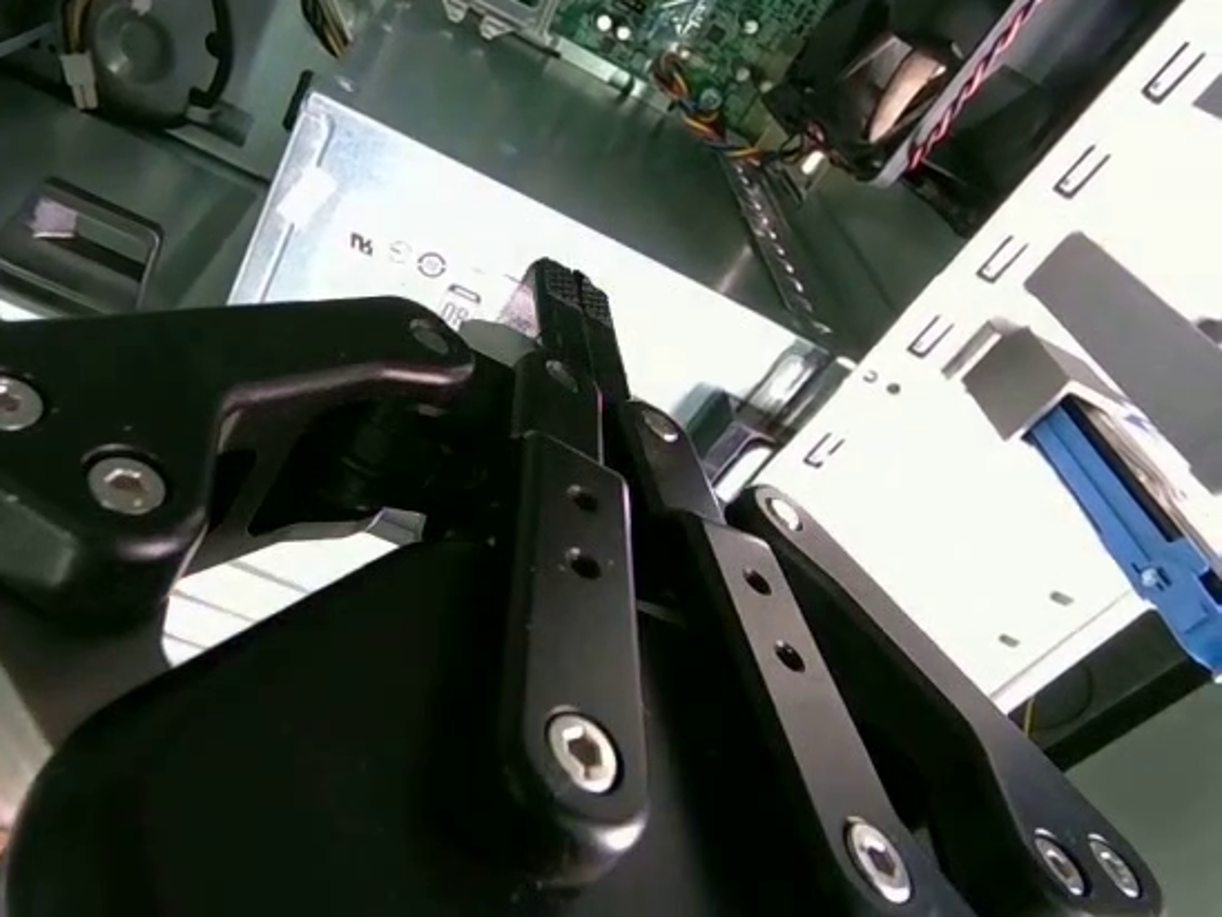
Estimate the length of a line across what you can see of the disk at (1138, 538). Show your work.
True size ≈ 2.6 cm
Opposite edges: (1114, 557), (1178, 510)
Size in pixels = √((1178 − 1114)² + (557 − 510)²) = 79 px
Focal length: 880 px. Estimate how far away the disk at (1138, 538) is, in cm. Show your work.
Distance from the camera = focal length × true size ÷ size in pixels = 880 × 2.6 ÷ 79 = 29.0 cm
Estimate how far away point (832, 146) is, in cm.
22.5
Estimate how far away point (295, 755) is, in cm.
6.3
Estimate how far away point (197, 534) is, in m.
0.072
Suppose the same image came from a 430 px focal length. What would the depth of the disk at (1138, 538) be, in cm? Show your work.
Distance from the camera = focal length × true size ÷ size in pixels = 430 × 2.6 ÷ 79 = 14.2 cm
